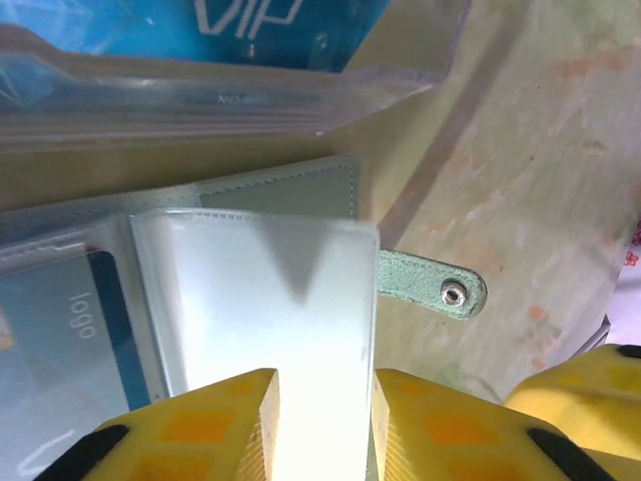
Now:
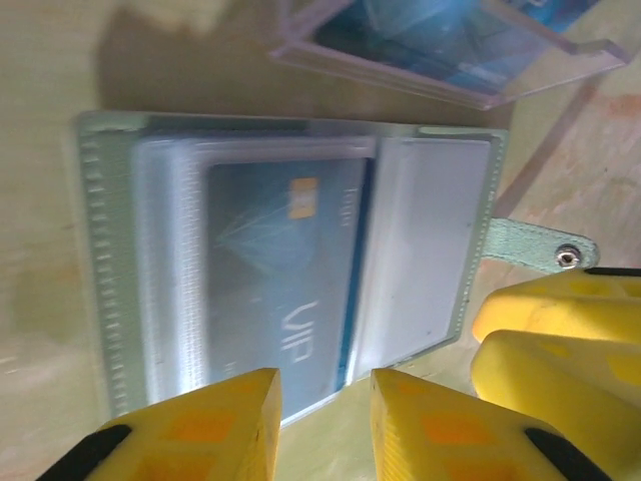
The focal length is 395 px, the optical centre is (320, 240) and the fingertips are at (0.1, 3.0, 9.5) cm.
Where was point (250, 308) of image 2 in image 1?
out of view
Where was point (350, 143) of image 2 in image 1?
[47, 244]
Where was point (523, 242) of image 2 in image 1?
[407, 275]
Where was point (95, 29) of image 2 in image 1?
out of view
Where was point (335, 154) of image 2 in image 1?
[22, 265]
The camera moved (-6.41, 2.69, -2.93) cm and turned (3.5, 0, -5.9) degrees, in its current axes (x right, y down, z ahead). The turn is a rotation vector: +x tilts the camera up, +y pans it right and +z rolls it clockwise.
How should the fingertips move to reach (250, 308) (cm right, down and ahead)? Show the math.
In image 1: out of view, so can't triangulate
Depth ≈ 10.6 cm
Right of the camera = (x - centre x) * depth / focal length = (250 - 320) * 10.6 / 395 = -1.9 cm
Down from the camera = (y - centre y) * depth / focal length = (308 - 240) * 10.6 / 395 = 1.8 cm
From the fingertips = (right, down, depth) - fingertips = (-1.9, 1.8, 10.6) - (0.1, 3.0, 9.5) = (-2.0, -1.2, 1.1) cm
Between the fingers? maybe
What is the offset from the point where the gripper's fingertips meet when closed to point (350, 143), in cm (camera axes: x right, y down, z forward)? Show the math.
In image 1: (47, 244)
Lens distortion: small
With the camera's turn undone = (47, 244) rotated by (-3.5, 0, 5.9) degrees = (47, 240)
Parallax in x = 47 - 350 = -303 px
Pixels from centre = 47 - 320 = -273 px
Depth = (focal length * move right - pixels from centre * move ahead) / parallax = (395 * (-6.41) - (-273) * (-2.93)) / (-303) = (-2531.95 - 799.89) / (-303) = -3331.84 / (-303) = 11.0 cm
Right of the camera = (x - centre x) * depth / focal length = (350 - 320) * 11.0 / 395 = 0.8 cm
Down from the camera = (y - centre y) * depth / focal length = (143 - 240) * 11.0 / 395 = -2.7 cm
From the fingertips = (right, down, depth) - fingertips = (0.8, -2.7, 11.0) - (0.1, 3.0, 9.5) = (0.7, -5.7, 1.5) cm
Between the fingers? no
